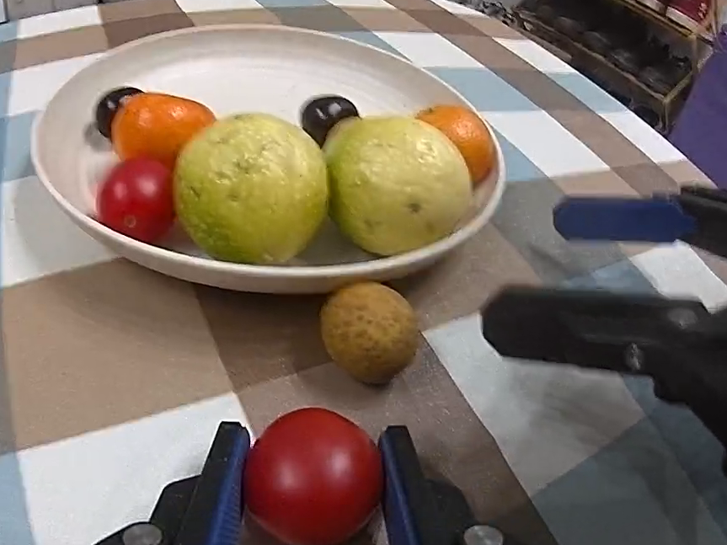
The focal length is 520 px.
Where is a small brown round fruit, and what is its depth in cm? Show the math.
Location: (371, 337)
Endpoints: (329, 296), (409, 363)
Size in pixels = sqrt((409 - 329)**2 + (363 - 296)**2) = 104 px
Physical size ~ 2.9 cm
Depth = focal length * physical size / size in pixels = 520 * 2.9 / 104 = 14.5 cm
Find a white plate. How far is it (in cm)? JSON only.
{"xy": [240, 67], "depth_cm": 26.3}
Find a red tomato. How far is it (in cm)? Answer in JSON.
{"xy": [315, 470], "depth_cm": 10.4}
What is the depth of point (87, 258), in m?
0.172
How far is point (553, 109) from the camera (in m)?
0.316
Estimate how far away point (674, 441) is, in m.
0.153
